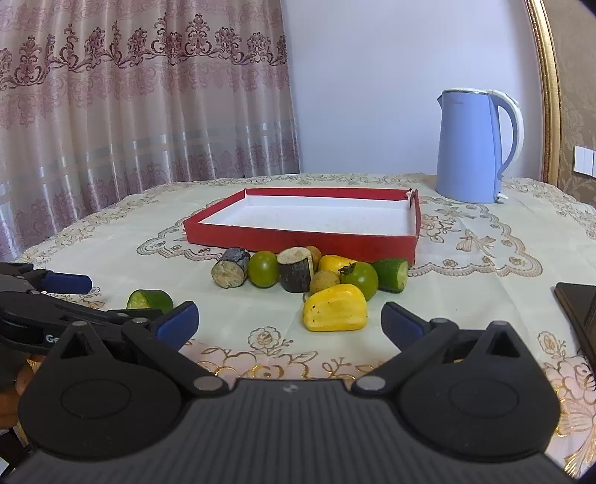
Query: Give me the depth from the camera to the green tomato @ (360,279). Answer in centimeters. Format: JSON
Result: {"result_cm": 22.8}
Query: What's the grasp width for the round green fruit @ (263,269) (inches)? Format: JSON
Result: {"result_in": 1.3}
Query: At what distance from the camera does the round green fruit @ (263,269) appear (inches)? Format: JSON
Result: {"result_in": 10.6}
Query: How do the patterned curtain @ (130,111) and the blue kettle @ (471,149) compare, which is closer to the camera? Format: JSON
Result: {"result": "blue kettle"}
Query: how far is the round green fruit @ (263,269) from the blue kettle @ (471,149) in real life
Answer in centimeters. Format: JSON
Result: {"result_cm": 46.0}
